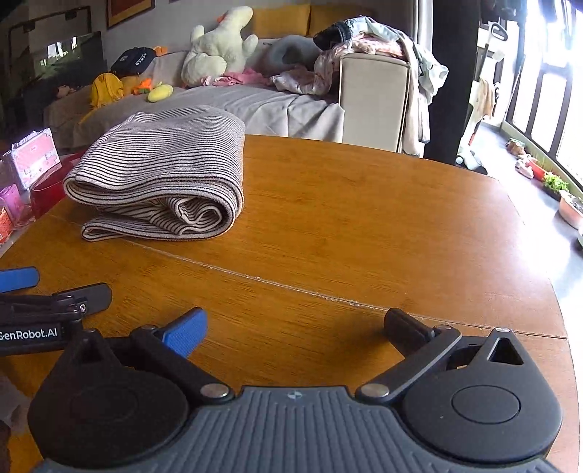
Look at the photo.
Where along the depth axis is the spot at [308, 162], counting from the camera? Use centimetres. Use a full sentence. The z-distance from the camera to the spot at [308, 162] is 31.9 centimetres.
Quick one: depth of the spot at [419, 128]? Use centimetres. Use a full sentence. In this image, the depth of the spot at [419, 128] is roughly 108.6 centimetres.
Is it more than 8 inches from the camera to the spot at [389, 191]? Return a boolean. true
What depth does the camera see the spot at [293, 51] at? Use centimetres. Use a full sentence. In this image, the depth of the spot at [293, 51] is roughly 123.9 centimetres.
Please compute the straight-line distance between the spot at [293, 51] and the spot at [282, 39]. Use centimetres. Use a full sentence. The actual distance between the spot at [293, 51] and the spot at [282, 39] is close to 10.4 centimetres.
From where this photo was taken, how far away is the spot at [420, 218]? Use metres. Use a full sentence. In camera coordinates, the spot at [420, 218] has a depth of 0.234 metres.
